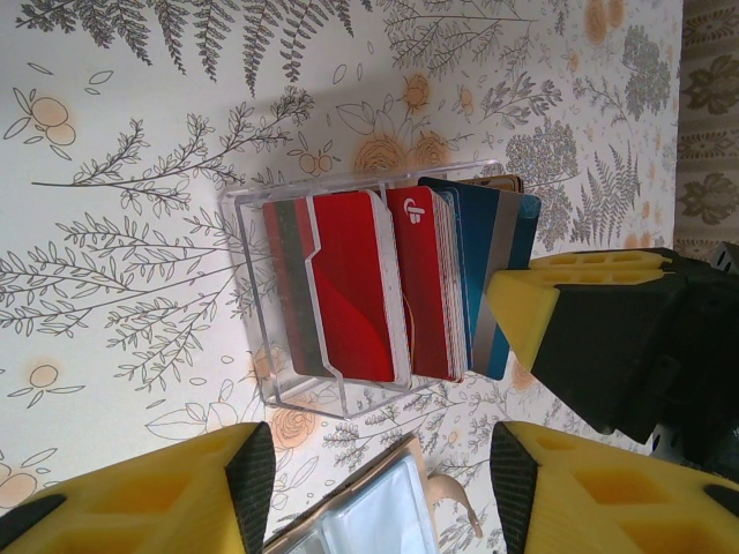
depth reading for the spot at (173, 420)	19.6 cm
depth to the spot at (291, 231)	19.9 cm
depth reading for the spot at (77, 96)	16.0 cm
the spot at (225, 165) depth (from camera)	19.7 cm
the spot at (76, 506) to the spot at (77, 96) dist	15.4 cm
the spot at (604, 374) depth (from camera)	15.5 cm
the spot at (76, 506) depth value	6.0 cm
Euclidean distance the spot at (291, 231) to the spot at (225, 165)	4.1 cm
